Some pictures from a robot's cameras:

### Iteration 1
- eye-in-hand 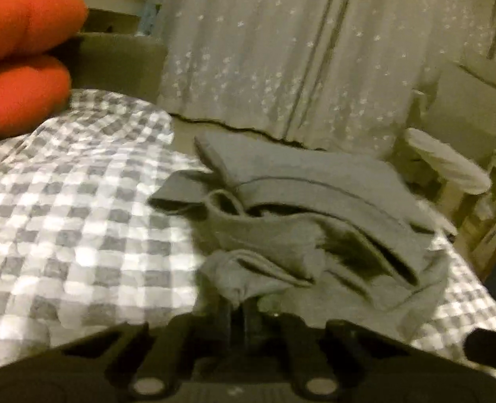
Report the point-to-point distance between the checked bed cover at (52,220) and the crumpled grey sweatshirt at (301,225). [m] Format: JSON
{"answer_m": 0.179}

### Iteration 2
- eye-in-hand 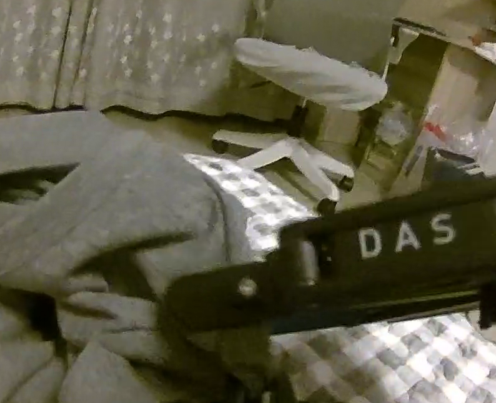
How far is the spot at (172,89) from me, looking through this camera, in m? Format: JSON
{"answer_m": 1.957}
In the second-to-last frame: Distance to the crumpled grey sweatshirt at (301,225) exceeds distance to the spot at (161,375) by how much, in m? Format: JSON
{"answer_m": 0.098}

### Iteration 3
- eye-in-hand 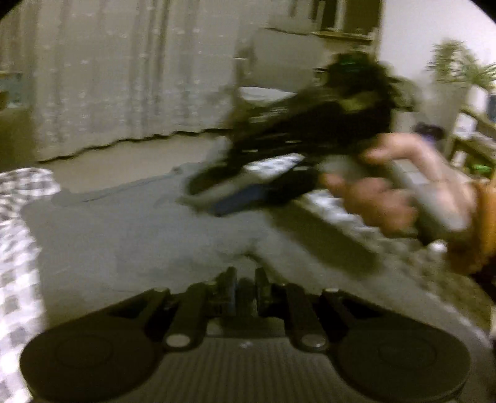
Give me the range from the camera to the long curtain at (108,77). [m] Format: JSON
{"answer_m": 1.145}
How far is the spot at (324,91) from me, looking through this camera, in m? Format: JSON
{"answer_m": 0.133}

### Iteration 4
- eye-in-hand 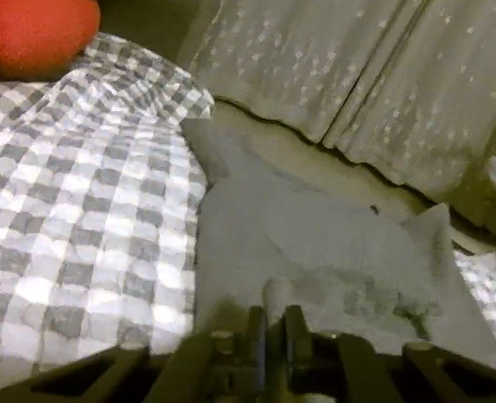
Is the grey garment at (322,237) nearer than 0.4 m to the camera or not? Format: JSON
{"answer": true}
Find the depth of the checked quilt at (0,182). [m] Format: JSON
{"answer_m": 0.216}
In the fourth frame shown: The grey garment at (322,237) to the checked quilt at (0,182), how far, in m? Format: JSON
{"answer_m": 0.226}
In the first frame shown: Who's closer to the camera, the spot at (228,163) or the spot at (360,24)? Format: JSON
{"answer": "spot at (228,163)"}
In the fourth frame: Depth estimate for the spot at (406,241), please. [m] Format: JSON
{"answer_m": 0.383}
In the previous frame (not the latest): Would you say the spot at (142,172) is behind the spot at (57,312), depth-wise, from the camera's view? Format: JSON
{"answer": true}
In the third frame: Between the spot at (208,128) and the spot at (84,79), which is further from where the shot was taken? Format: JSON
{"answer": "spot at (208,128)"}
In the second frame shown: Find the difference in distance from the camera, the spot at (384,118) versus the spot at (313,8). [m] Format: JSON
{"answer_m": 0.363}
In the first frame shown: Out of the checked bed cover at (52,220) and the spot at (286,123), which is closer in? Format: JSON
{"answer": "checked bed cover at (52,220)"}
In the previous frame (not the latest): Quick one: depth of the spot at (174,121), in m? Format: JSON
{"answer_m": 1.607}
